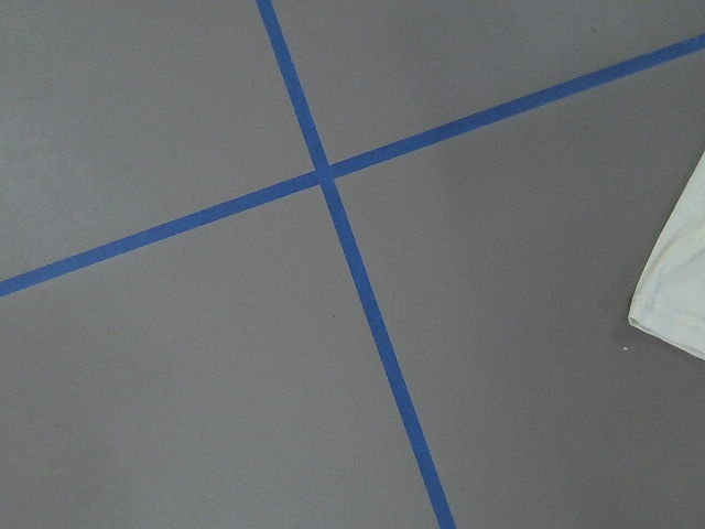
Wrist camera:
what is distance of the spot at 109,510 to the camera Roughly 13.4 inches.
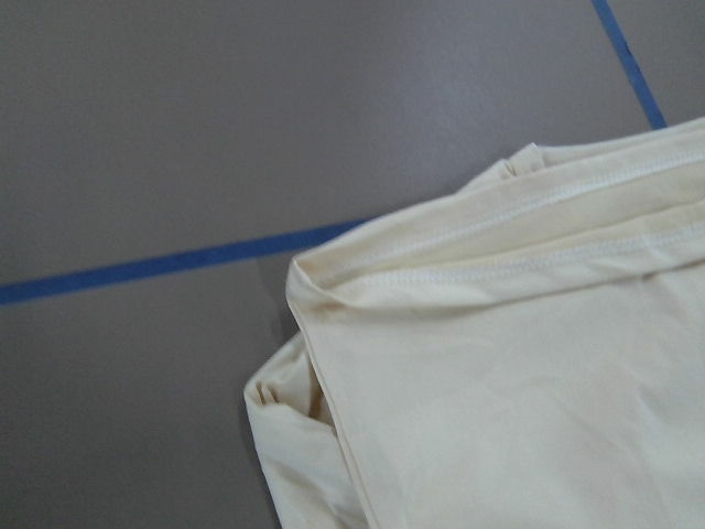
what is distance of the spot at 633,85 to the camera Roughly 11.8 inches.
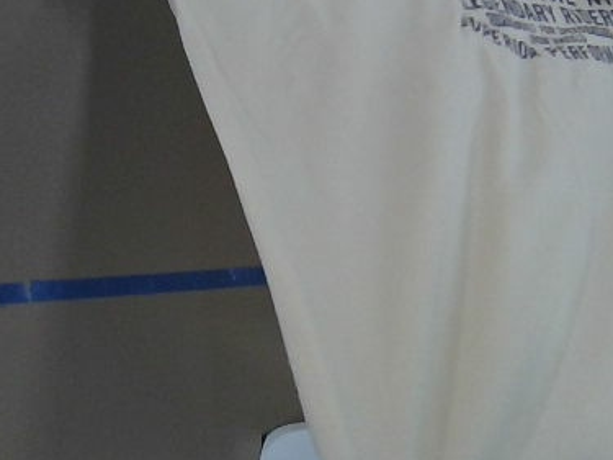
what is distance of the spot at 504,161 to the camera Roughly 13.7 inches.
